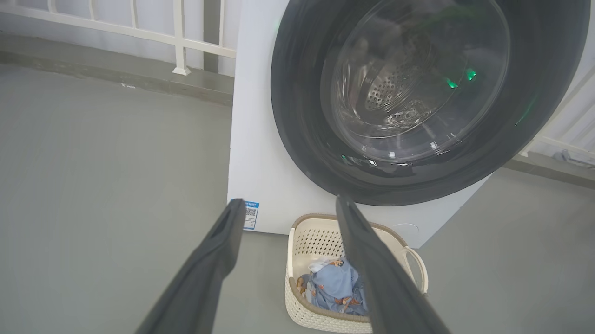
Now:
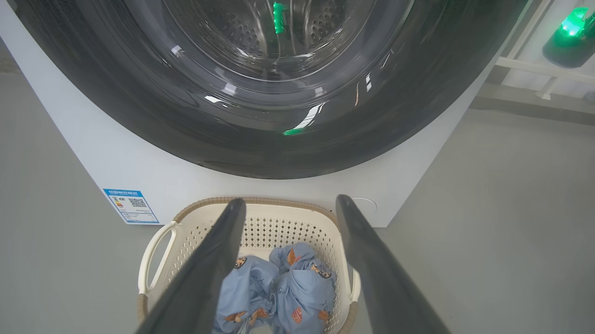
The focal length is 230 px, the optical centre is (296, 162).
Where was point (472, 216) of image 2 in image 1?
[473, 248]
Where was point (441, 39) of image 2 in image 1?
[494, 137]
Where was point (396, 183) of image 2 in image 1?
[436, 215]
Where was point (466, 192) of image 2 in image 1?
[466, 228]
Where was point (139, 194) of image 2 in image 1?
[257, 205]
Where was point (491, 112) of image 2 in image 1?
hidden
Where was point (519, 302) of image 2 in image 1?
[511, 312]
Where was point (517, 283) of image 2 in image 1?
[508, 299]
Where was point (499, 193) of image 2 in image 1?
[490, 232]
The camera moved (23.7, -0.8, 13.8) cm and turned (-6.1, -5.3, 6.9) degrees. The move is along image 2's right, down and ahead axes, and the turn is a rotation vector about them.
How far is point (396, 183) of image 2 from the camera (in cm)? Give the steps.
In image 1: (436, 215)
Lens distortion: small
Corrected for the turn = (436, 215) rotated by (6.1, 5.3, -6.9) degrees = (469, 173)
Parallax in x = 469 - 396 = 73 px
Pixels from centre = 469 - 296 = 173 px
Depth = (focal length * move right - pixels from centre * move ahead) / parallax = (230 * 23.7 - 173 * 13.8) / 73 = (5451 - 2387.4) / 73 = 3063.6 / 73 = 42.0 cm
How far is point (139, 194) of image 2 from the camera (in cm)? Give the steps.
In image 1: (257, 205)
Lens distortion: small
Corrected for the turn = (257, 205) rotated by (6.1, 5.3, -6.9) degrees = (283, 183)
Parallax in x = 283 - 139 = 144 px
Pixels from centre = 283 - 296 = -13 px
Depth = (focal length * move right - pixels from centre * move ahead) / parallax = (230 * 23.7 - (-13) * 13.8) / 144 = (5451 - (-179.4)) / 144 = 5630.4 / 144 = 39.1 cm
